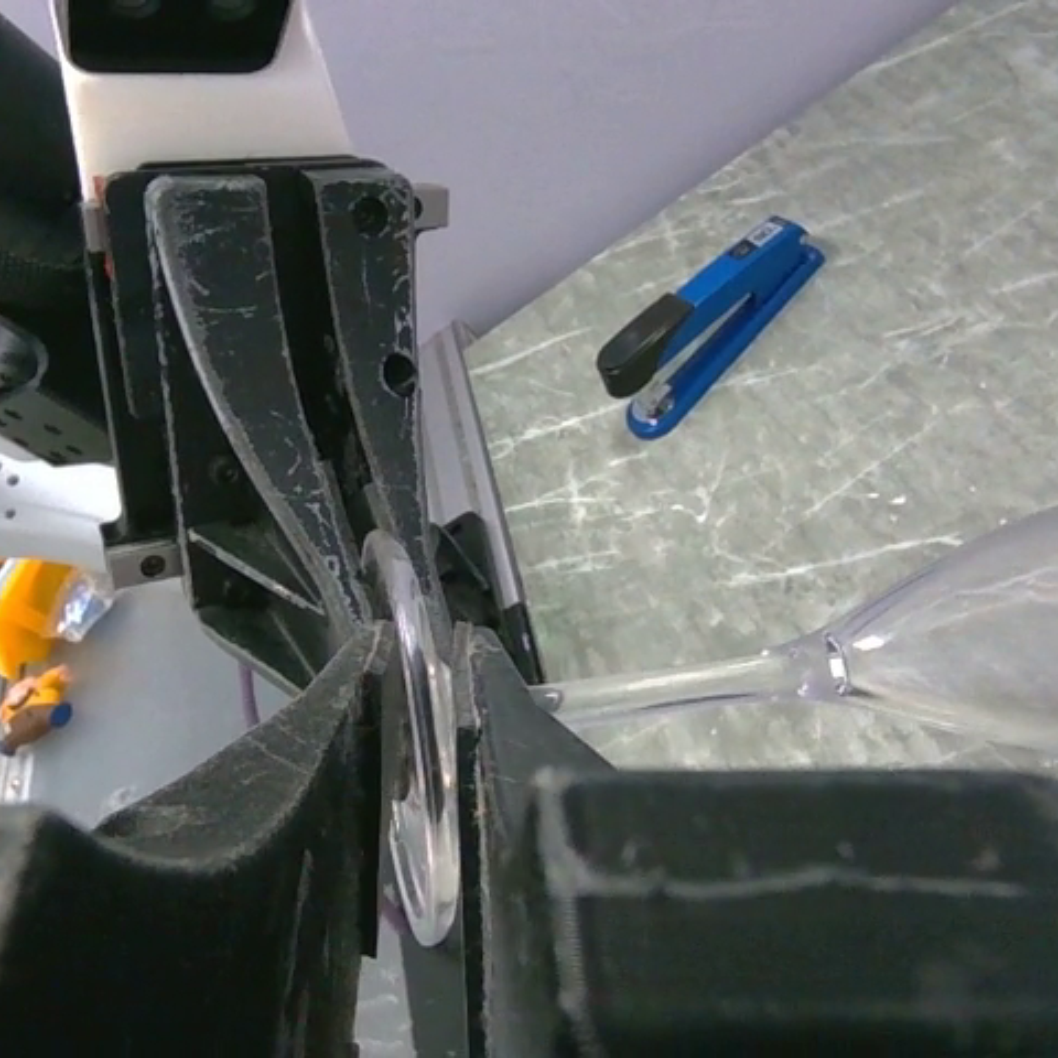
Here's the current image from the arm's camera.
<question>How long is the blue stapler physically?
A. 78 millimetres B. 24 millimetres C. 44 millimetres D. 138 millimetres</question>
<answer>D.</answer>
